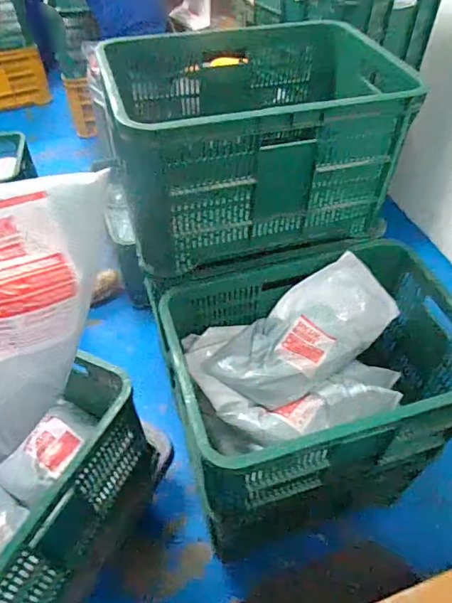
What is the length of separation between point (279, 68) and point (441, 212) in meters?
0.892

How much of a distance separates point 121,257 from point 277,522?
3.156 feet

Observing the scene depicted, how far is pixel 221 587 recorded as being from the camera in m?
1.037

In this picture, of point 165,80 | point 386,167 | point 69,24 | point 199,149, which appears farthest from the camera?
point 69,24

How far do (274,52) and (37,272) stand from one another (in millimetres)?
845

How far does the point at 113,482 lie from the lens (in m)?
0.874

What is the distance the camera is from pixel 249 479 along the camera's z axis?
70.8 centimetres

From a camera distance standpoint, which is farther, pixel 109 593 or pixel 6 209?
pixel 109 593

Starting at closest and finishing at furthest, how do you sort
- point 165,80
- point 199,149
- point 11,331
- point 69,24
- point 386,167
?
point 11,331
point 199,149
point 386,167
point 165,80
point 69,24

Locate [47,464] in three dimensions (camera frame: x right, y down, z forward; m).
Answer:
(-0.382, 0.349, 0.957)

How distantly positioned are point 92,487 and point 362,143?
2.504 ft

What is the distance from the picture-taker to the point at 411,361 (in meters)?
0.941

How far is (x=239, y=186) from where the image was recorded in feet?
2.443

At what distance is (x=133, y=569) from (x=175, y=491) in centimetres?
18.9

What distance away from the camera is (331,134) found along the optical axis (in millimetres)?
719

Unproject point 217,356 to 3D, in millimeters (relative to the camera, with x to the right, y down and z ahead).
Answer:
(-16, 111, 902)

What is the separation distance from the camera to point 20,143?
1.757 meters

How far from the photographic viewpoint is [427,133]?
1545 mm

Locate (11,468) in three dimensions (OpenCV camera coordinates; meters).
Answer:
(-0.453, 0.352, 0.944)

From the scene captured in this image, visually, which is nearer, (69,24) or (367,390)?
(367,390)

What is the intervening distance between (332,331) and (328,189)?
30.6 cm

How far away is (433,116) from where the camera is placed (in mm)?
1503

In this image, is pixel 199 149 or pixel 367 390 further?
pixel 367 390
